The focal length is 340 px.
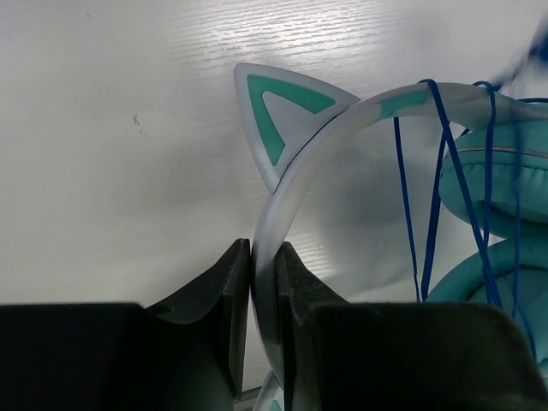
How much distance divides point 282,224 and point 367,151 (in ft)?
0.415

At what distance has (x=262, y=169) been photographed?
0.386ft

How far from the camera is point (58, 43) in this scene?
0.181 metres

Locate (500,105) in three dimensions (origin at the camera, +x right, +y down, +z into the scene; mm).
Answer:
(88, -41, 130)

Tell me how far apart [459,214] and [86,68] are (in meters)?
0.209

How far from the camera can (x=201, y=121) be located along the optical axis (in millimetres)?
201

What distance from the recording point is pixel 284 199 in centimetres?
11.8

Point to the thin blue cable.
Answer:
(408, 214)

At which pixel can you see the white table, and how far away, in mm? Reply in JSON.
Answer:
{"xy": [128, 128], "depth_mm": 194}

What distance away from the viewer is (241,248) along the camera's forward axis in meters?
0.130

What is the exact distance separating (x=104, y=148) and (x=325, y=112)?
0.456ft

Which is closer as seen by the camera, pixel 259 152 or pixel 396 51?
pixel 259 152

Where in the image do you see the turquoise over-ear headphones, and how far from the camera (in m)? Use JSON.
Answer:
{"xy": [488, 184], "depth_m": 0.136}

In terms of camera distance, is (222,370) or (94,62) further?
(94,62)

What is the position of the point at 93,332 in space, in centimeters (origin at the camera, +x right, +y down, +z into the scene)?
(-1.8, 1.2, 3.2)

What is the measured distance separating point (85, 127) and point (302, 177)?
0.143 metres

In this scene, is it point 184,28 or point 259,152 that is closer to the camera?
point 259,152

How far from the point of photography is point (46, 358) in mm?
31

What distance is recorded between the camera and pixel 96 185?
19.5 cm

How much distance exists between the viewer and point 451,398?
28 millimetres
